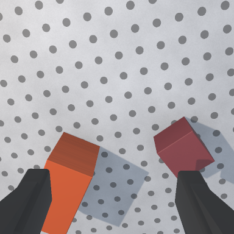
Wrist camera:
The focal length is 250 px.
**Question:** Does the block located at (68,180) fall at a range of less than 24 centimetres from the camera? True or false?
**Answer:** true

**Question:** Along the optical axis, what's the offset from the surface at (181,164) to the surface at (33,131) (centimeters)? Roughly is fine. Digits only.
**Answer:** 3

**Question:** Roughly how far is the block located at (68,180) from the surface at (175,158) in the actual scene (centimeters)? Roughly is fine. Digits only.
**Answer:** 8

